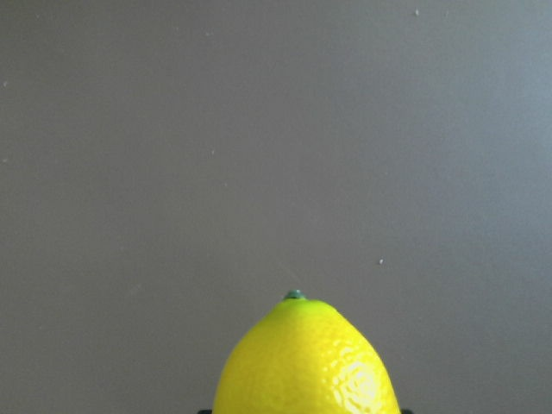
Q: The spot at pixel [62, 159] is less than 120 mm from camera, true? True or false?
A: false
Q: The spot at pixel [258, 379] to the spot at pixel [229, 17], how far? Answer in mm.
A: 207 mm
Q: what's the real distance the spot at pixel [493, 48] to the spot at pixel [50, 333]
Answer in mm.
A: 309 mm
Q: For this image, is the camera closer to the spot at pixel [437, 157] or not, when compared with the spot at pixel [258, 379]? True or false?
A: false
